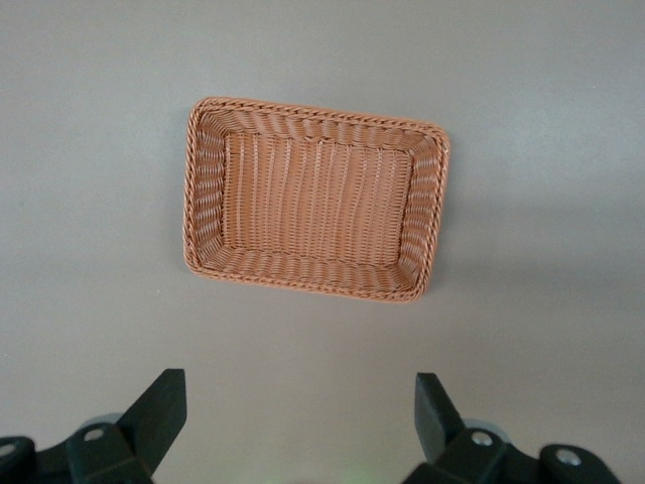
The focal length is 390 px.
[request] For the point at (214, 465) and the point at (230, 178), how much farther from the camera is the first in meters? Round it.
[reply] 0.10
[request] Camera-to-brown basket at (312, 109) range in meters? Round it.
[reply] 0.50
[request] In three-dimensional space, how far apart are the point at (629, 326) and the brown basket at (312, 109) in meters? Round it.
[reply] 0.59
